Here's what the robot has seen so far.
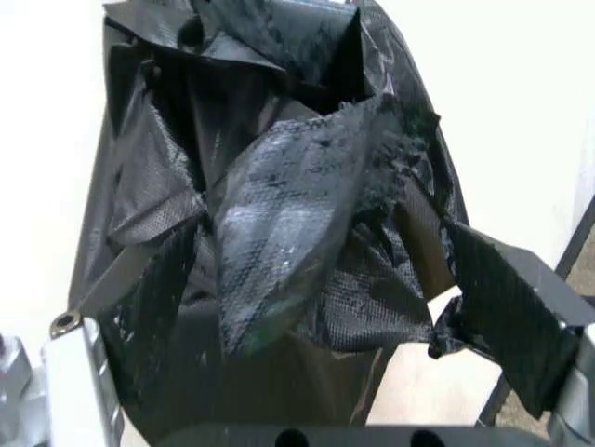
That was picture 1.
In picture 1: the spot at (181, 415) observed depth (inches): 7.6
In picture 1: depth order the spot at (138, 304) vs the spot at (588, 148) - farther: spot at (588, 148)
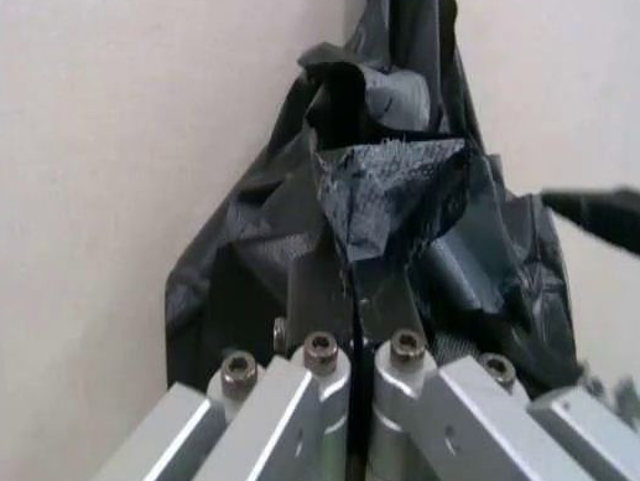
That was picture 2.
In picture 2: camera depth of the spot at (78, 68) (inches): 7.7
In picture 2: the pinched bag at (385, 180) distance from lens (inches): 4.6
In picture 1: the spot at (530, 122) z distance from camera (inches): 21.2
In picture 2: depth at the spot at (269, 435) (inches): 2.7
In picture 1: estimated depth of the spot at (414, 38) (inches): 13.7
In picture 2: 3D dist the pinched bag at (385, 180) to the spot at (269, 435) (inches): 2.6
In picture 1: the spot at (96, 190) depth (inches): 6.8
